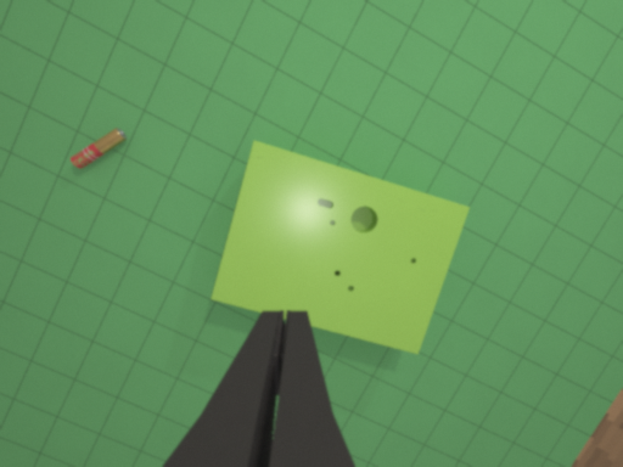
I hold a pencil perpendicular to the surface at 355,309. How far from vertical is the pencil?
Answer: 0°
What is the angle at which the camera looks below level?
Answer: 83°
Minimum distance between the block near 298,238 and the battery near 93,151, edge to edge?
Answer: 10.2 centimetres
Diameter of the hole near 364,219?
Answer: 2.0 centimetres
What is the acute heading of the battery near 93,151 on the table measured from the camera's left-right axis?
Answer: 32°
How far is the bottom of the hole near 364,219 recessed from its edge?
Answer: 1.5 centimetres
